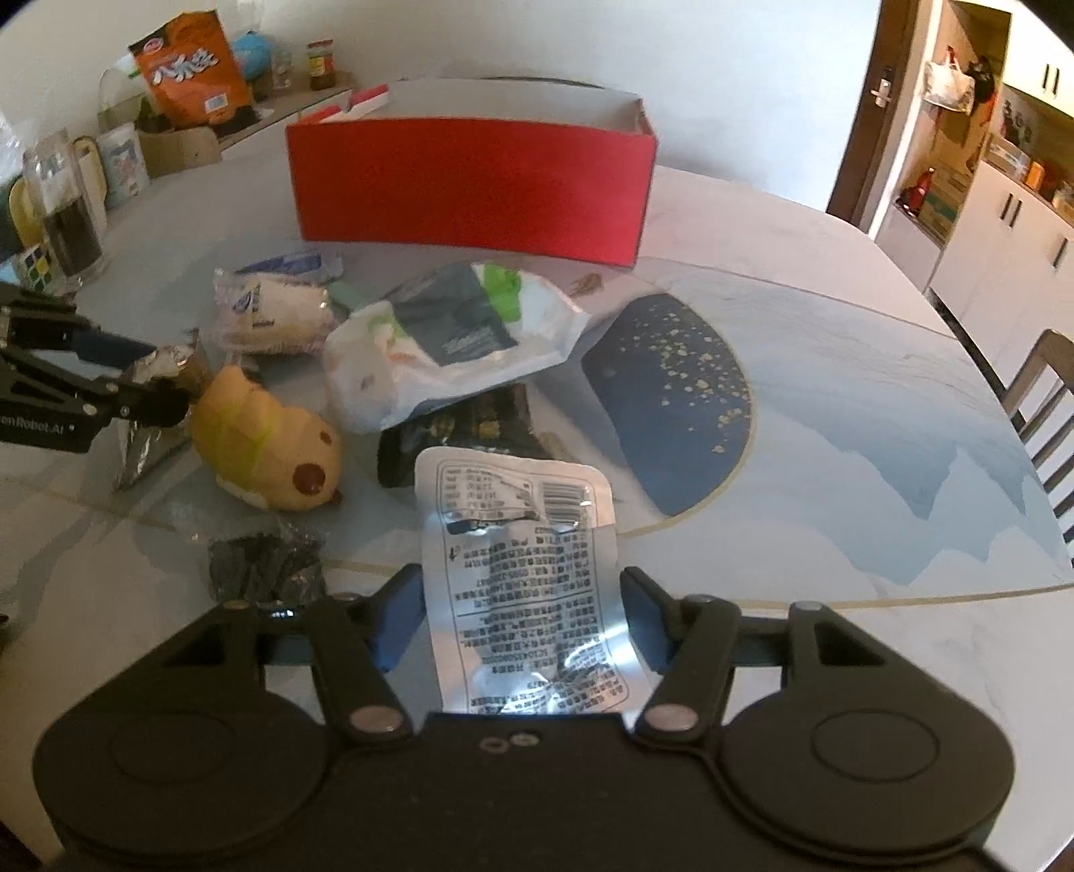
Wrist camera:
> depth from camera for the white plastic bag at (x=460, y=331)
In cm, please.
21.9 cm
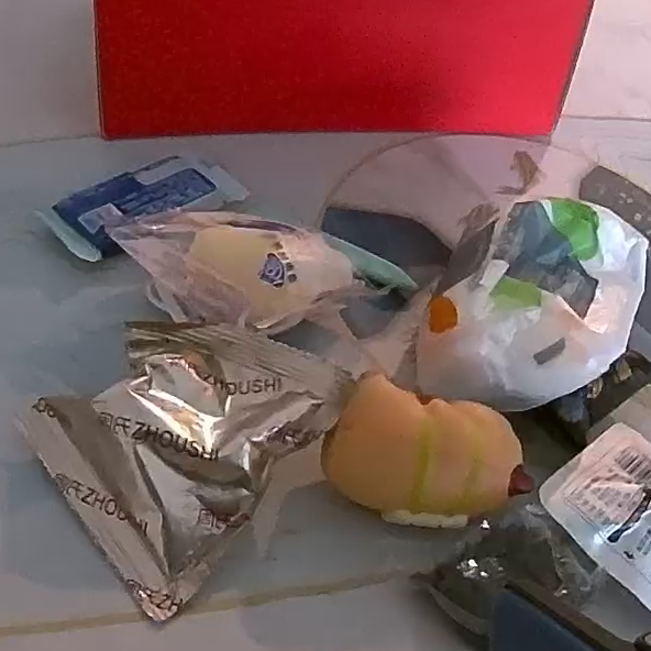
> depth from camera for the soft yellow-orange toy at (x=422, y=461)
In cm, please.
27.6 cm
